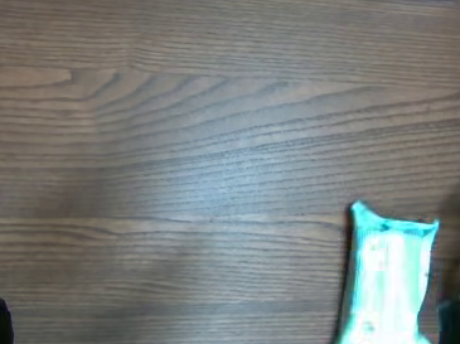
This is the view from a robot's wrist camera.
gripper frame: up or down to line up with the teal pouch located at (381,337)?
It's down.
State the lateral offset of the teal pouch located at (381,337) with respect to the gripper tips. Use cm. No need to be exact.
Estimate: 14 centimeters right.
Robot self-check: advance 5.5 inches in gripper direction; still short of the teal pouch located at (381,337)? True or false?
True
